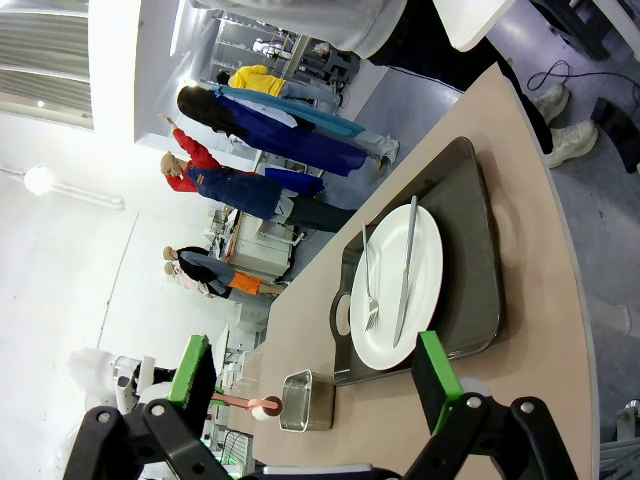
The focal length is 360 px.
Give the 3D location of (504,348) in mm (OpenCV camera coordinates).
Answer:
(192, 107, 338)

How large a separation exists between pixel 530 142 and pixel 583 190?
1.01 metres

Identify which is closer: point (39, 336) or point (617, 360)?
point (617, 360)

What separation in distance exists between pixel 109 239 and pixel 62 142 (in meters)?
1.77

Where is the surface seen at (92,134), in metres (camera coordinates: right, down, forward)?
(-3.111, -1.525, 4.106)

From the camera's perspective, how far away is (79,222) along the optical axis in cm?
504.3

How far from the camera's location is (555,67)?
49.47 inches

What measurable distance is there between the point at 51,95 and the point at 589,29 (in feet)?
17.79

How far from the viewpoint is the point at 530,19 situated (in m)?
1.43

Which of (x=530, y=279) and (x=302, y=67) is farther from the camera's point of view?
(x=302, y=67)

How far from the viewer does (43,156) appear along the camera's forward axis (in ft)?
14.26

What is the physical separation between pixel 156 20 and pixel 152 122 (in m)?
1.78

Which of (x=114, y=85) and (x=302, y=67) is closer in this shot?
(x=114, y=85)

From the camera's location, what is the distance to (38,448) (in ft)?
11.12

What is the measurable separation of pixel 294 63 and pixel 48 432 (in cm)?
622.3

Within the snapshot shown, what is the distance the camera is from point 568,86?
118.5 cm

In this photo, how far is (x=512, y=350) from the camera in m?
0.33

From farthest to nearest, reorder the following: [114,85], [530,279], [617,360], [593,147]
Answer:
1. [114,85]
2. [593,147]
3. [617,360]
4. [530,279]

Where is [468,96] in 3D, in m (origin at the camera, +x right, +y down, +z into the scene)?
(0.234, -0.238, 0.512)

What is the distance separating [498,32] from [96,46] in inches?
141.07

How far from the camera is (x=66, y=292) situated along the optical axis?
4.54 meters

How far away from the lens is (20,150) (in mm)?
4145

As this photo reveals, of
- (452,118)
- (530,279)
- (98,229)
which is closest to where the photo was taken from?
(530,279)
